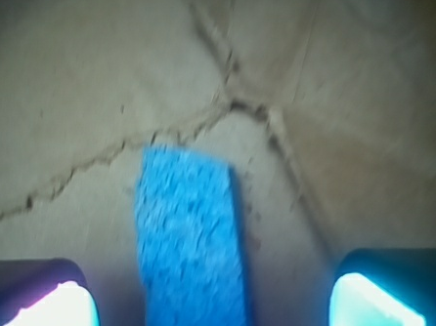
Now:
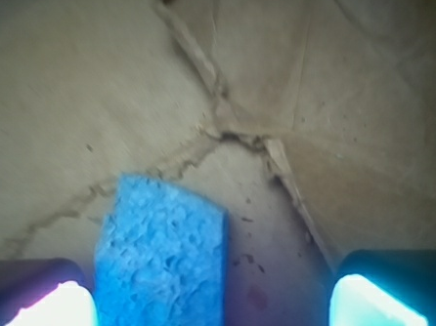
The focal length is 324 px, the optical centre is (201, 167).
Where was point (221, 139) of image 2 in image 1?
[231, 107]
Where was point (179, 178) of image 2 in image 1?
[194, 137]
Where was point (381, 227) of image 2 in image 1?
[364, 189]
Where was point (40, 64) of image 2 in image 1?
[86, 39]
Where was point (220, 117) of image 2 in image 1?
[231, 88]
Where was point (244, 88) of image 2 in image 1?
[254, 65]
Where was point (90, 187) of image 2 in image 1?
[121, 141]
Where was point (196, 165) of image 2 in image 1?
[210, 128]
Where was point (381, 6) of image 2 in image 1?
[380, 0]
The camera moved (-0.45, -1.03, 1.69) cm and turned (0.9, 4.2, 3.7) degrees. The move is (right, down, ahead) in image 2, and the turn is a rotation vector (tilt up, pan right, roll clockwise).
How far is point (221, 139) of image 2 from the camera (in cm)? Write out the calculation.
Match in image 1: (231, 107)
Lens distortion: small
With the camera's turn undone = (231, 107) rotated by (-0.9, -4.2, -3.7) degrees = (203, 111)
Disparity in y = 111 - 139 = -28 px
Pixels from centre = 111 - 167 = -56 px
Depth = (focal length * move down - pixels from centre * move ahead) / disparity = (324 * (-1.03) - (-56) * 1.69) / (-28) = (-333.72 - (-94.64)) / (-28) = -239.08 / (-28) = 8.5 cm
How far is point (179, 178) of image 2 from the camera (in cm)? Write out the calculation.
Match in image 1: (194, 137)
Lens distortion: small
With the camera's turn undone = (194, 137) rotated by (-0.9, -4.2, -3.7) degrees = (168, 143)
Disparity in y = 143 - 178 = -35 px
Pixels from centre = 143 - 167 = -24 px
Depth = (focal length * move down - pixels from centre * move ahead) / disparity = (324 * (-1.03) - (-24) * 1.69) / (-35) = (-333.72 - (-40.56)) / (-35) = -293.16 / (-35) = 8.4 cm
